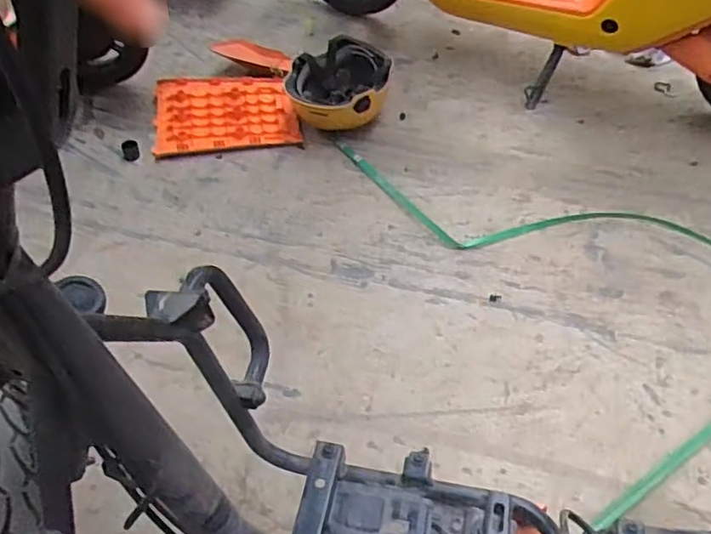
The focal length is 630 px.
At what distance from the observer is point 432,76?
1.650m

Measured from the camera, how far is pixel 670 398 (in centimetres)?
104.0

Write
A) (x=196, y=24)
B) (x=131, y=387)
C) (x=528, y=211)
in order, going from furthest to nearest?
(x=196, y=24) → (x=528, y=211) → (x=131, y=387)

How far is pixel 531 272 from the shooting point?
121.6 centimetres

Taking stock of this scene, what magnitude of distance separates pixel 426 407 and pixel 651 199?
782 millimetres

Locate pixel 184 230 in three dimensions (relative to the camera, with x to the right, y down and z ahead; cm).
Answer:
(-33.9, -7.2, 124.8)

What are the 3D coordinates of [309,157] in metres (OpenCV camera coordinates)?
(-0.102, -0.244, 1.401)

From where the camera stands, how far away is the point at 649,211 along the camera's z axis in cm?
138.9

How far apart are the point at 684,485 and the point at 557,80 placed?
116.1cm

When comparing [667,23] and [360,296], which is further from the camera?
[667,23]

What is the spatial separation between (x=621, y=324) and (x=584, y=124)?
634mm

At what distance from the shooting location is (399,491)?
635 millimetres

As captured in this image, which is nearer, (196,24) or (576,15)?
(576,15)

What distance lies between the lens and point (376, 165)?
4.573ft

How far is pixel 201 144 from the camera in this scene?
1.422 metres

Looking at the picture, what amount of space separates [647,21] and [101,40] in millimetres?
1286

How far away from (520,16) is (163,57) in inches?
35.42

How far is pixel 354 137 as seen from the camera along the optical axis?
145.9 centimetres

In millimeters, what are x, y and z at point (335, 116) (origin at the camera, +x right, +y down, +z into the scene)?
(-45, -334, 1397)

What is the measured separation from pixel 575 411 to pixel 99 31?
1.370m

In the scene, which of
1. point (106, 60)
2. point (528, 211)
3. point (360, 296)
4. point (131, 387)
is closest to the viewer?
point (131, 387)

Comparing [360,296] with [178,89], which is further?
[178,89]

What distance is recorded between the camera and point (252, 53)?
1.619 meters
